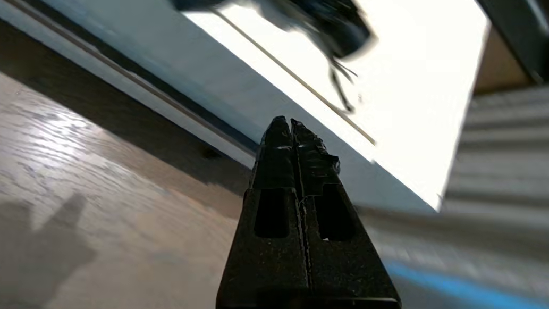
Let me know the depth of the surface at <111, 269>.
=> Approximately 0.586 m.
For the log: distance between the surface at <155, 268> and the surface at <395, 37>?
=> Approximately 0.549 m.
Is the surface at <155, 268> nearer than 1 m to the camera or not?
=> Yes.
